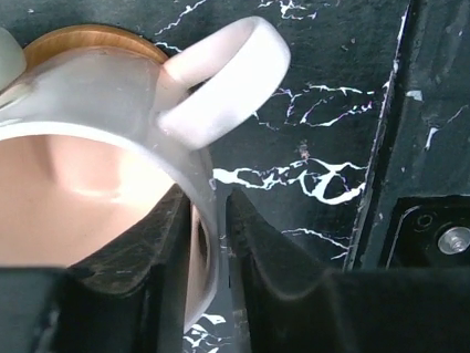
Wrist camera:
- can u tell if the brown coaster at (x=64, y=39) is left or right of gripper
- left
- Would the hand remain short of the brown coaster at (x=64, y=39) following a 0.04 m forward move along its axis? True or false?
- true
